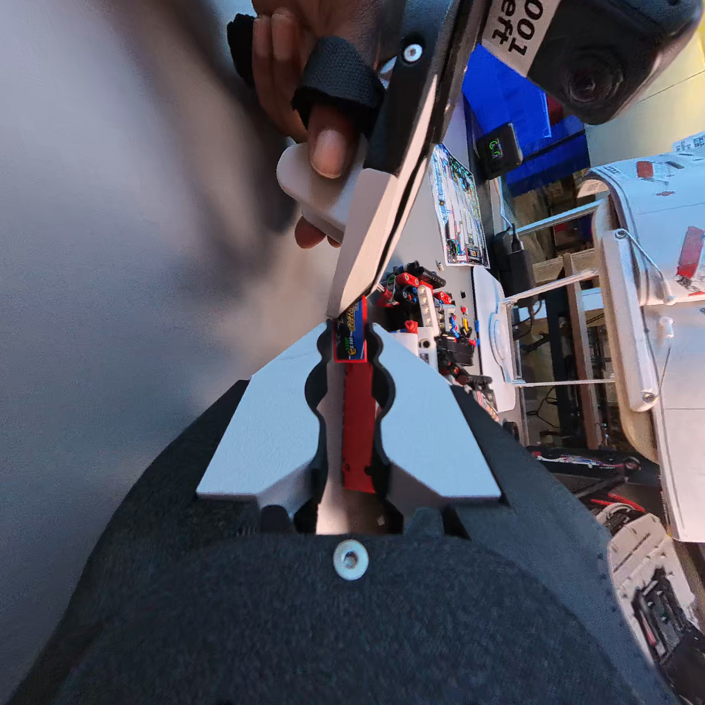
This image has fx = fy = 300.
The distance from the point at (32, 447) to the longer red strip seen at (358, 419) is 14.2 cm.
From the lens, the white machine seen at (648, 267) is about 32.8 cm away.
The distance from the camera to the longer red strip seen at (358, 419) is 18.8 cm.
Measured from the camera, the booklet seen at (458, 213) is 39.2 cm away.
